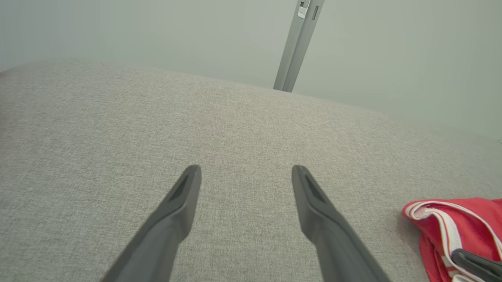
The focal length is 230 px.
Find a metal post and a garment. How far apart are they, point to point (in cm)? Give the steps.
Metal post: at (297, 42), depth ≈ 67.6 cm
Garment: at (476, 218), depth ≈ 19.0 cm
Gap in the image plane ≈ 40.7 cm
Depth gap = 67.6 - 19.0 = 48.6 cm
Total distance = √(gap in the image plane² + depth gap²) = √(40.7² + 48.6²) = 63.4 cm
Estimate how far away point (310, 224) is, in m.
0.08
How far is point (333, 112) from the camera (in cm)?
38.8
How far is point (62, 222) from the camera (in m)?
0.16
